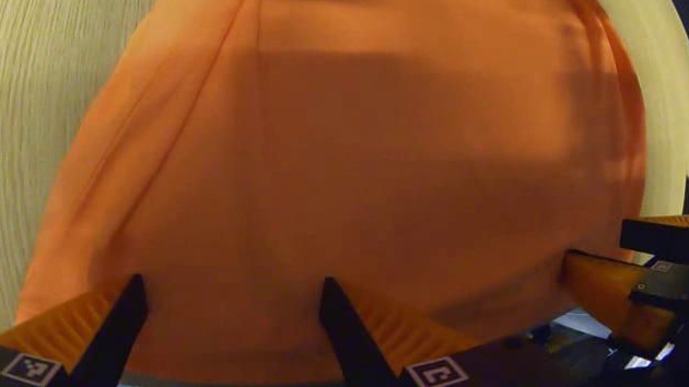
- the surface at x=71, y=85–the surface at x=76, y=92 distance (cm): 0.5
- the surface at x=374, y=184 distance to camera (cm): 15.9
- distance camera to the surface at x=428, y=325 (cm): 12.4
- the surface at x=327, y=229 depth (cm): 15.4
- real distance the surface at x=374, y=184 to the surface at x=436, y=227 (cm): 4.2
- the surface at x=436, y=227 depth from viewpoint (cm): 17.0
